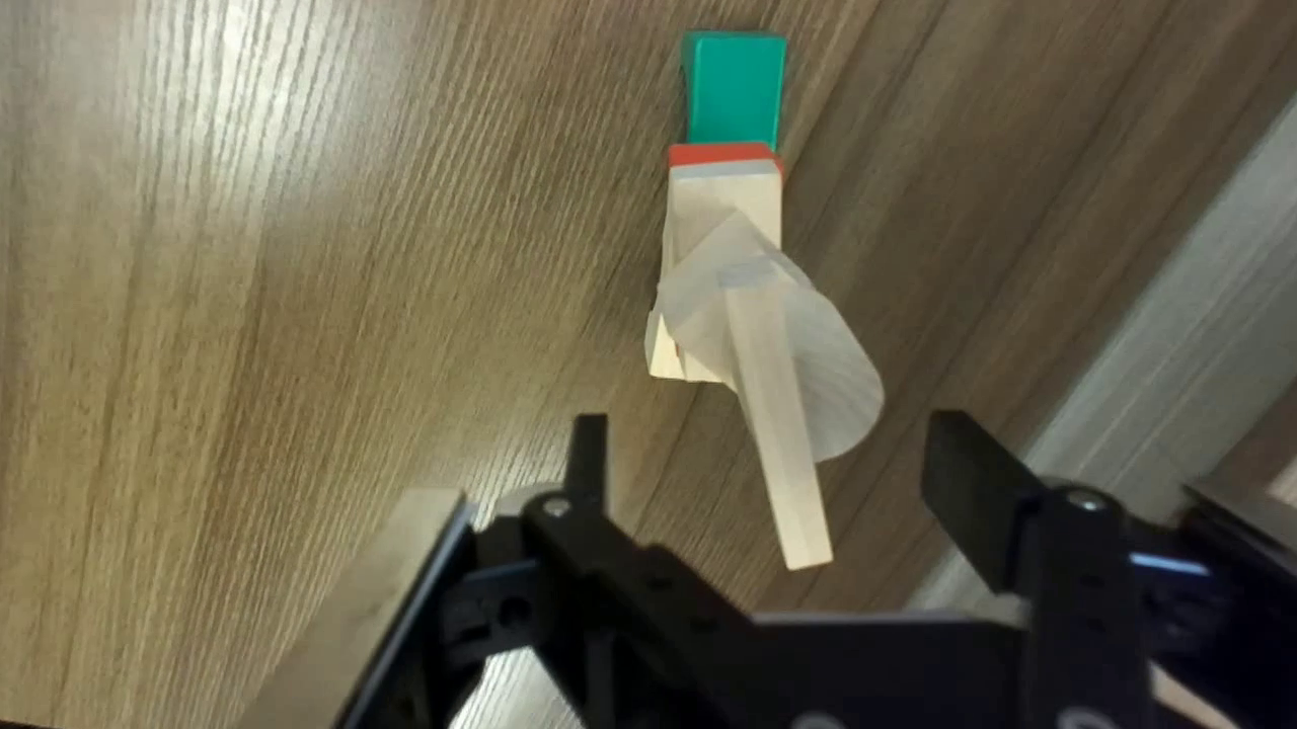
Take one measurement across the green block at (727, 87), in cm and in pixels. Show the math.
Actual size ≈ 3.1 cm
Opposite edges: (685, 84), (780, 92)
Apparent size = √((780 - 685)² + (92 - 84)²) = 95 px
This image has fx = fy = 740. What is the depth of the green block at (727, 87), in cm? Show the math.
Distance from the camera = focal length × actual size / apparent size = 740 × 3.1 / 95 = 24.1 cm
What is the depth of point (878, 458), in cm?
35.5
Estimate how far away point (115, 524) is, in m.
0.334
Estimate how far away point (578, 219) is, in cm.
28.6
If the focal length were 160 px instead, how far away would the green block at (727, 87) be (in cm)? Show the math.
Distance from the camera = focal length × actual size / apparent size = 160 × 3.1 / 95 = 5.2 cm
